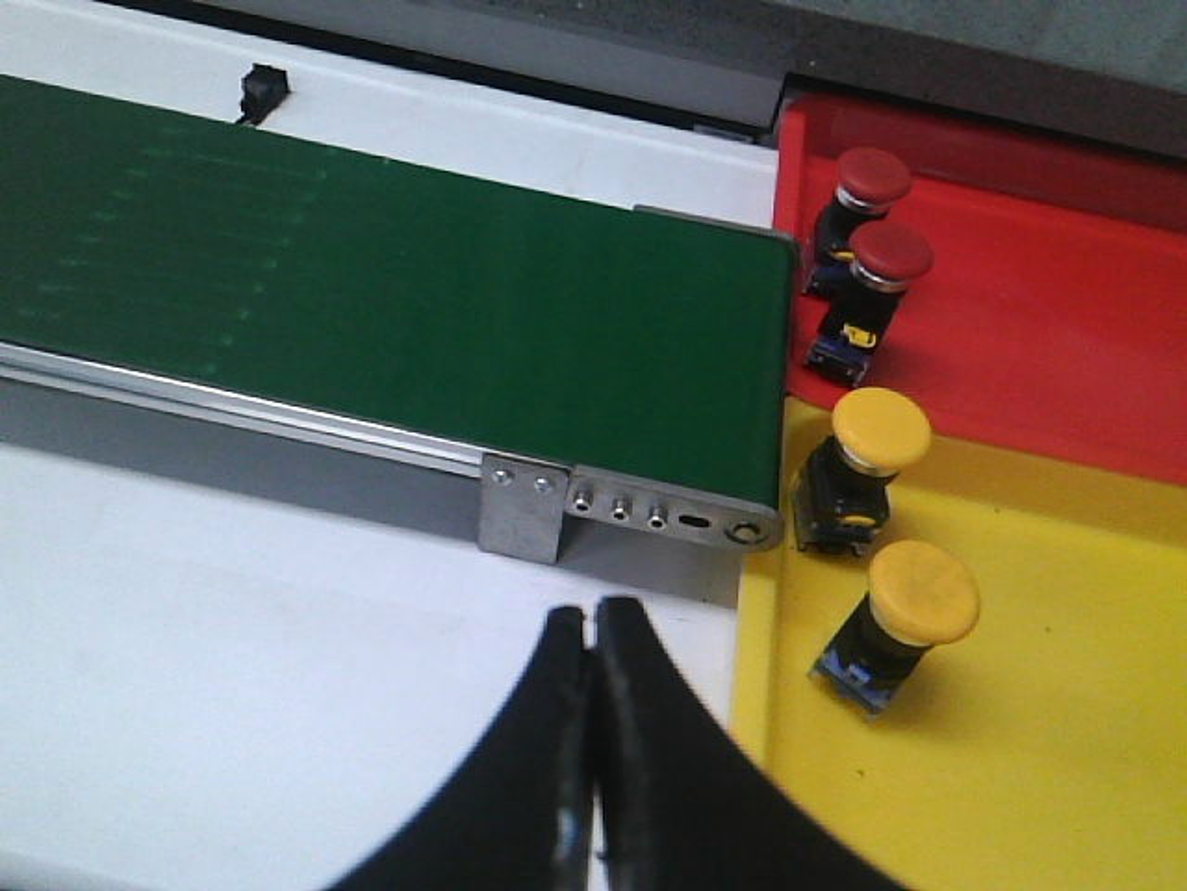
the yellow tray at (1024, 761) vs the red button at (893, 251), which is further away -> The red button.
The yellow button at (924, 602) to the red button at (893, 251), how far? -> 17.2 centimeters.
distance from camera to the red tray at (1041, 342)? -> 49.1 centimeters.
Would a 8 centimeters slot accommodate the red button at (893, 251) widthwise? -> Yep.
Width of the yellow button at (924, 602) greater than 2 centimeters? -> Yep.
